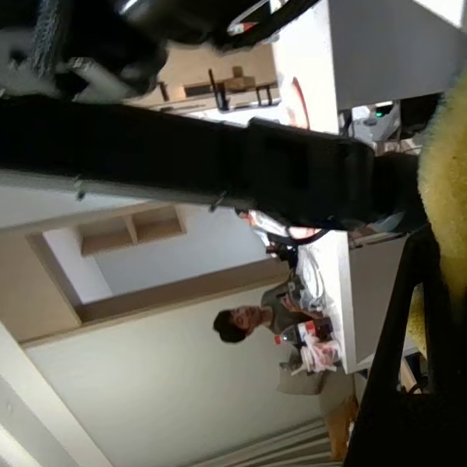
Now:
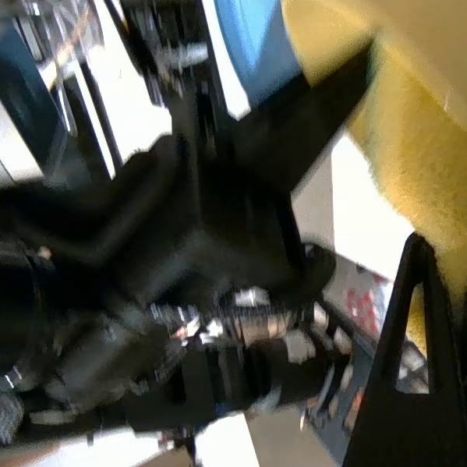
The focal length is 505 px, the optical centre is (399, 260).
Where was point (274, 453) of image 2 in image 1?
[368, 284]
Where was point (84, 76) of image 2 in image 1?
out of view
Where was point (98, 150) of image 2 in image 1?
out of view
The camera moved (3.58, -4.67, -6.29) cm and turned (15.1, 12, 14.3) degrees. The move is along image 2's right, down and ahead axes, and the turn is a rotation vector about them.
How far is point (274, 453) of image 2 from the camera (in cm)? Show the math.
Match in image 1: (368, 284)
Lens distortion: small
Without the rotation = (368, 284) rotated by (-15.1, -12, -14.3) degrees = (280, 446)
Shift in y = 446 - 453 = -7 px, too small to triangulate
Depth by eye ≈ 146.2 cm
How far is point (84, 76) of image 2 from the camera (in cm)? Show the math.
Match in image 1: out of view, so can't triangulate
Depth by eye ≈ 104.0 cm
